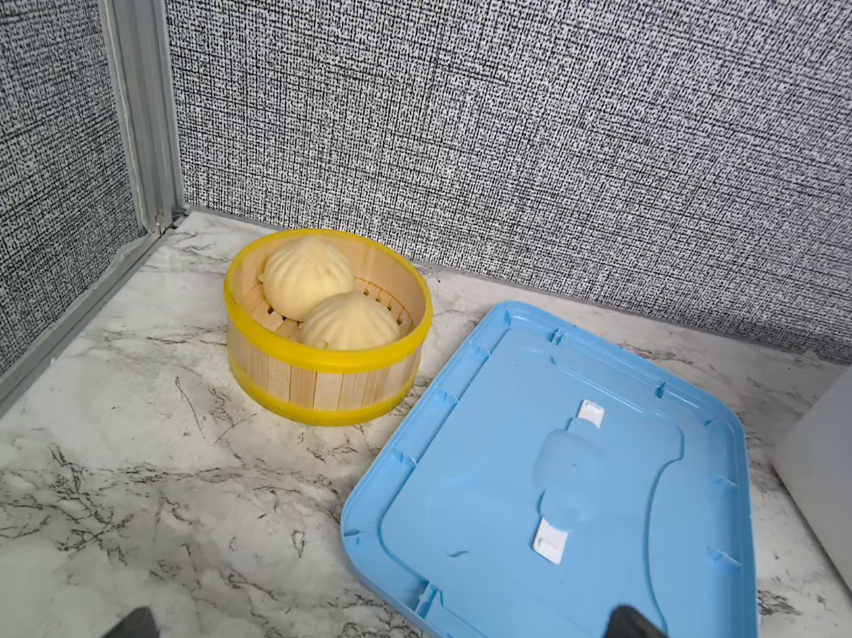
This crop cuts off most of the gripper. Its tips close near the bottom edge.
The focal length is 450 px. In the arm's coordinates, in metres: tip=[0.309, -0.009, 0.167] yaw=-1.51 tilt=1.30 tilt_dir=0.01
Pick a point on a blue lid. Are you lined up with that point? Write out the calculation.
Blue lid: pixel (555, 491)
Spot straight below the gripper: below the picture
Offset right in the picture ≈ 0.162 m
Offset up in the picture ≈ 0.153 m
Picture right, in the arm's axes = (cos(yaw), sin(yaw)) = (cos(-1.51), sin(-1.51)) = (0.061, -0.998)
Picture up, in the arm's axes = (-sin(yaw), cos(yaw)) = (0.998, 0.061)
Move = offset right · picture right + offset up · picture up = 0.162 · (0.061, -0.998) + 0.153 · (0.998, 0.061) = (0.163, -0.152) m
Target = tip + move = (0.309, -0.009) + (0.163, -0.152) = (0.472, -0.161) m
Distance to move = √(0.163² + (-0.152)²) = 0.223 m
Lined up (within 0.02 m)? 0.223 ≥ 0.02, so no
